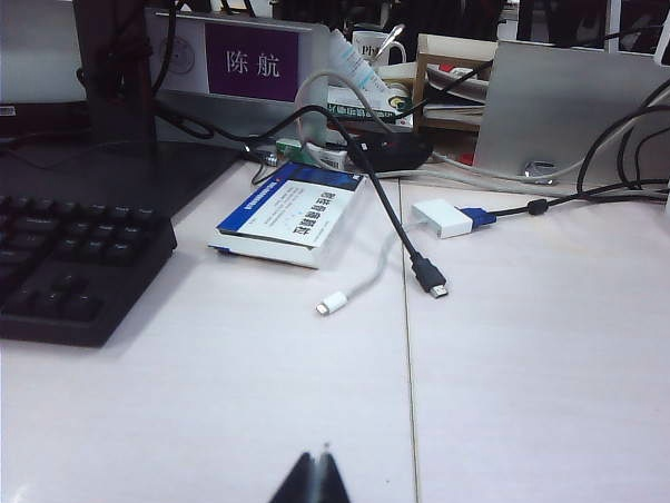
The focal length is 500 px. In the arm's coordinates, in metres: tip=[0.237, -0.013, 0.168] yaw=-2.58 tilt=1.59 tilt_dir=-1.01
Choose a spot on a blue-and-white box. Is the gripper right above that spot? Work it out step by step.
Blue-and-white box: at (291, 213)
Where the gripper would land: below the picture
Error right in the picture ~ -0.060 m
Error up in the picture ~ 0.377 m
Picture right, in the arm's axes = (cos(yaw), sin(yaw)) = (cos(-2.58), sin(-2.58)) = (-0.846, -0.533)
Picture up, in the arm's axes = (-sin(yaw), cos(yaw)) = (0.533, -0.846)
Move = error right * picture right + error up * picture up = -0.060 * (-0.846, -0.533) + 0.377 * (0.533, -0.846) = (0.252, -0.287) m
New position = tip + move = (0.237, -0.013) + (0.252, -0.287) = (0.489, -0.300) m
Distance to move = sqrt(0.252**2 + (-0.287)**2) = 0.382 m
Lined up (within 0.02 m)? 0.382 >= 0.02, so no
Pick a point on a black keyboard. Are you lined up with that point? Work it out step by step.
Black keyboard: at (67, 262)
Where the gripper would land: below the picture
Error right in the picture ~ -0.201 m
Error up in the picture ~ 0.254 m
Picture right, in the arm's axes = (cos(yaw), sin(yaw)) = (cos(-2.58), sin(-2.58)) = (-0.846, -0.533)
Picture up, in the arm's axes = (-sin(yaw), cos(yaw)) = (0.533, -0.846)
Move = error right * picture right + error up * picture up = -0.201 * (-0.846, -0.533) + 0.254 * (0.533, -0.846) = (0.305, -0.108) m
New position = tip + move = (0.237, -0.013) + (0.305, -0.108) = (0.542, -0.121) m
Distance to move = sqrt(0.305**2 + (-0.108)**2) = 0.324 m
Lined up (within 0.02 m)? 0.324 >= 0.02, so no
